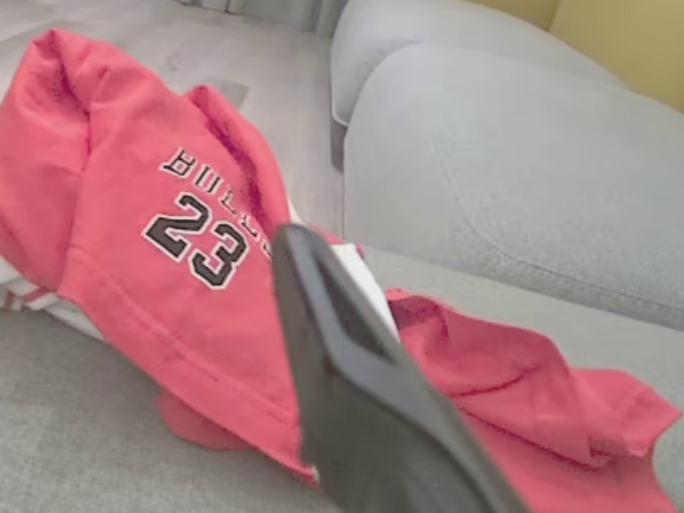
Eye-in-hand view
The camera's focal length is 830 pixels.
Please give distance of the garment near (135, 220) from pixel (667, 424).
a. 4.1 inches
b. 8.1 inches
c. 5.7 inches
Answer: b. 8.1 inches
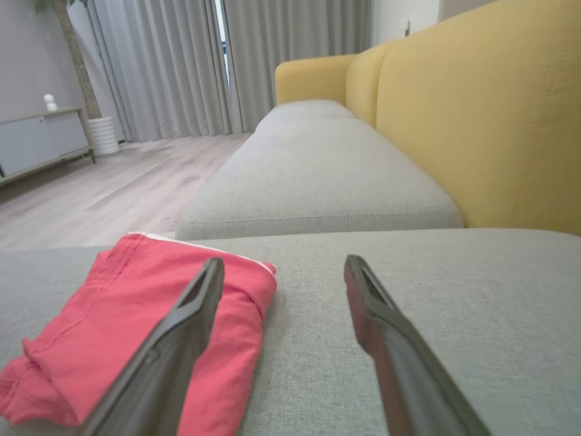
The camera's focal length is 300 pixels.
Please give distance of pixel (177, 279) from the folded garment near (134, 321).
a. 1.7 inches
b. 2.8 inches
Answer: a. 1.7 inches
